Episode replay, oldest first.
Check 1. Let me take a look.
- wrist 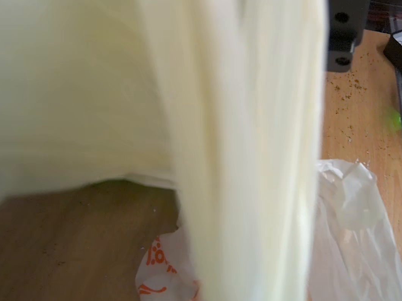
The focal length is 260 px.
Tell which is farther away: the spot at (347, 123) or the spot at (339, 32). the spot at (347, 123)
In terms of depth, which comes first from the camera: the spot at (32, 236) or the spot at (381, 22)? the spot at (32, 236)
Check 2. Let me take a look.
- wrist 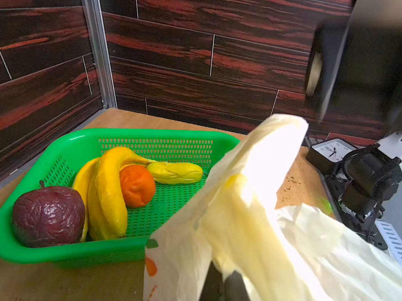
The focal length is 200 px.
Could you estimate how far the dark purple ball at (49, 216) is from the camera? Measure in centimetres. approx. 25.8 centimetres
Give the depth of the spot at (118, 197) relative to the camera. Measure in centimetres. approx. 30.6 centimetres
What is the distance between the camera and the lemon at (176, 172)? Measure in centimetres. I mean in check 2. approx. 42.9 centimetres
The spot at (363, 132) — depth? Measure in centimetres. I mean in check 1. approx. 39.8 centimetres
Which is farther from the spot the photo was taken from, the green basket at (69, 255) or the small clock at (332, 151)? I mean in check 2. the small clock
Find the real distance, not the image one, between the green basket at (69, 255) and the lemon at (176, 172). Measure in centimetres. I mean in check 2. approx. 22.5 centimetres
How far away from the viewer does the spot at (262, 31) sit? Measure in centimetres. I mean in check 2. approx. 54.6 centimetres
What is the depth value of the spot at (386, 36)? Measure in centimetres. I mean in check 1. approx. 49.8 centimetres
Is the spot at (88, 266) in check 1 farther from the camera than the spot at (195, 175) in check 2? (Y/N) N
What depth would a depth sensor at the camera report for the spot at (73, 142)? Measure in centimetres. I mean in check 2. approx. 40.9 centimetres
